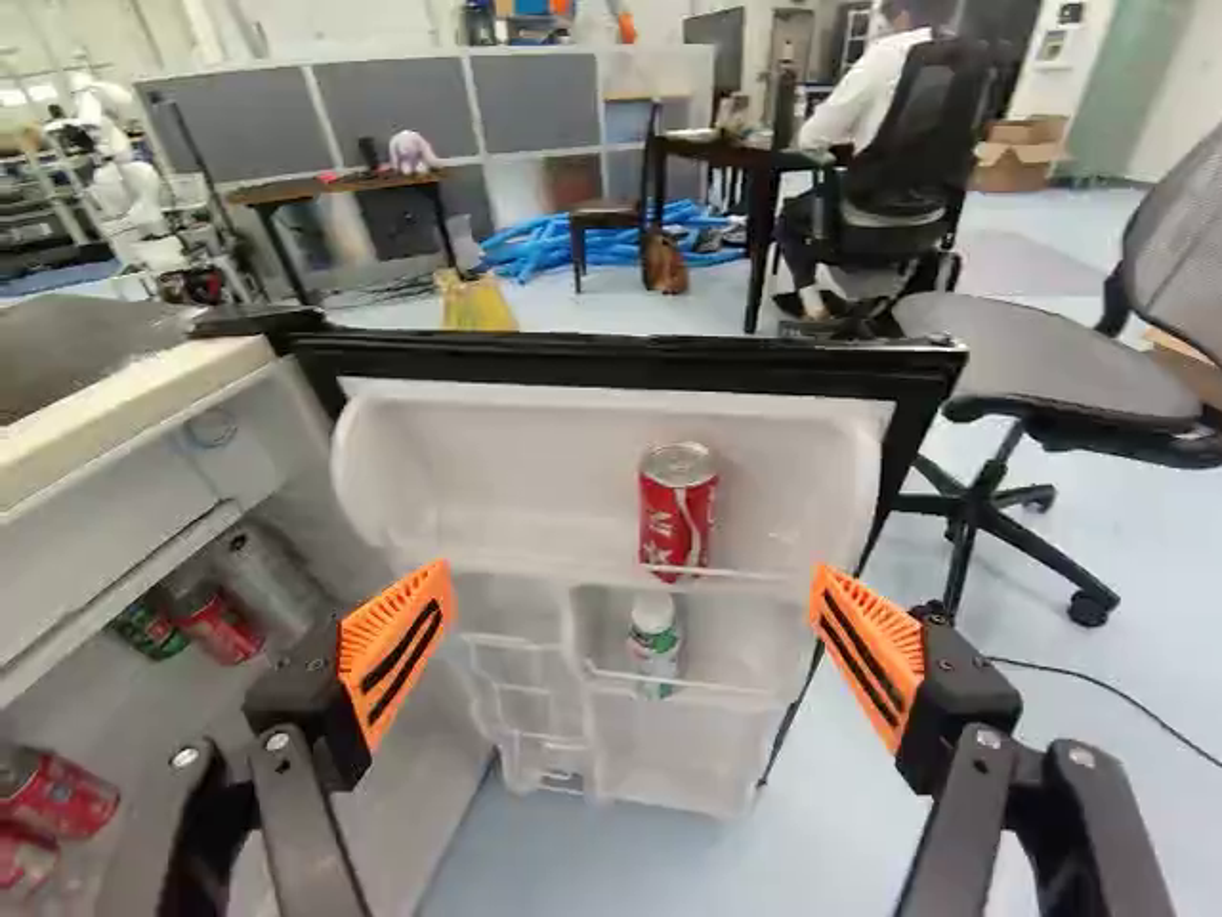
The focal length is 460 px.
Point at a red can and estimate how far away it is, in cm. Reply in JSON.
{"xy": [676, 472], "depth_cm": 30.5}
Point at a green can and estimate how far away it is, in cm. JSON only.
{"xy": [138, 625], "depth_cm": 51.6}
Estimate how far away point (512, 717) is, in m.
0.589
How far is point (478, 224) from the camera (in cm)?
310.3
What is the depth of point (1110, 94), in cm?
412.0
